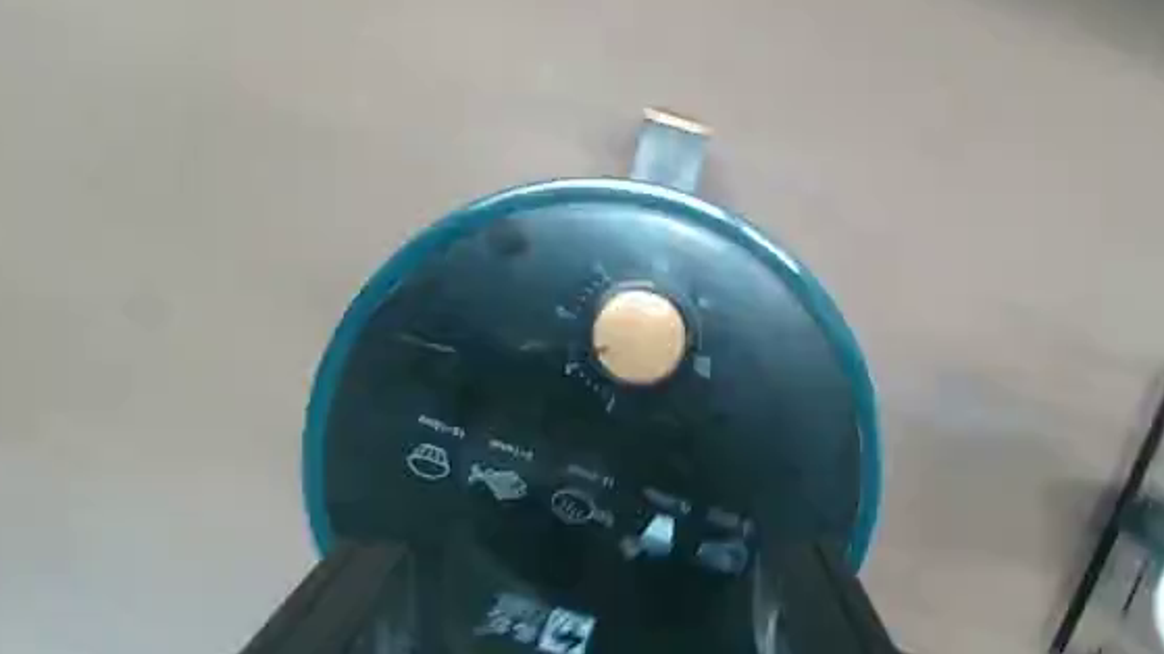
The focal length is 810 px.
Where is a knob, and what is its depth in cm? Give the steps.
Location: (638, 325)
Edge pixels: (592, 337), (686, 337)
Apparent span = 686 - 592 = 94 px
Actual span: about 3.1 cm
Distance from the camera = focal length * actual span / apparent span = 810 * 3.1 / 94 = 26.7 cm
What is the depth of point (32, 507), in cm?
55.3
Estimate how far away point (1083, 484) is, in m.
0.560
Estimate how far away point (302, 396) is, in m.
0.549
